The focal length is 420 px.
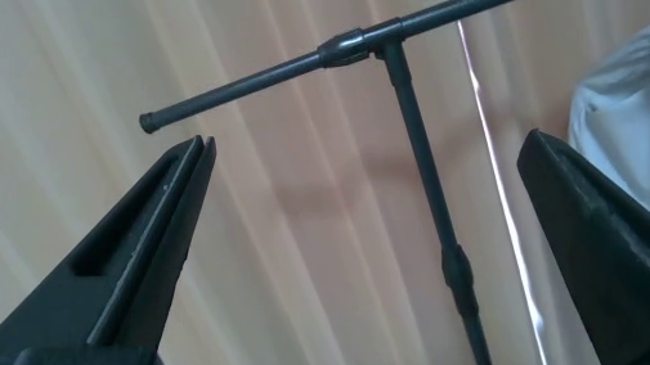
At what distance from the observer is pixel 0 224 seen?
792 mm

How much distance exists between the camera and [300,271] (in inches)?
31.72

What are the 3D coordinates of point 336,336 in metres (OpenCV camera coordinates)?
(0.025, 0.311, 0.862)

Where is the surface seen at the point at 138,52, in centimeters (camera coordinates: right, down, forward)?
(-29.9, -21.1, 67.1)

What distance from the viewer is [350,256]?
0.794 m

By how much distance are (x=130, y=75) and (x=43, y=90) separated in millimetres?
156

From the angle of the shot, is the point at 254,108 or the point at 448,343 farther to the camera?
the point at 448,343

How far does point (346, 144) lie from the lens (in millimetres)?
703

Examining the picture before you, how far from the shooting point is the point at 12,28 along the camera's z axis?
26.34 inches

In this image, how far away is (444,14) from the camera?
37.1 cm

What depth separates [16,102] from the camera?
71.2 centimetres

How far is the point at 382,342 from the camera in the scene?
87.2 centimetres

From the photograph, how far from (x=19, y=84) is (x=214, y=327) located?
22.17 inches

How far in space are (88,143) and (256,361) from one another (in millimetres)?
547

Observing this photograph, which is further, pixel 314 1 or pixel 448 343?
pixel 448 343

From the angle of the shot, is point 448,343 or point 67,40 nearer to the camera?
point 67,40

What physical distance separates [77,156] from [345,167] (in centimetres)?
46.8

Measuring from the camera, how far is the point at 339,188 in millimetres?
741

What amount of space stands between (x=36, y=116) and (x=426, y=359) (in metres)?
0.856

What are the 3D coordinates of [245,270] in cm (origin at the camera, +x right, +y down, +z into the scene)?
(-15.4, 17.0, 82.7)

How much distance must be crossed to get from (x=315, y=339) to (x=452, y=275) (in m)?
0.466
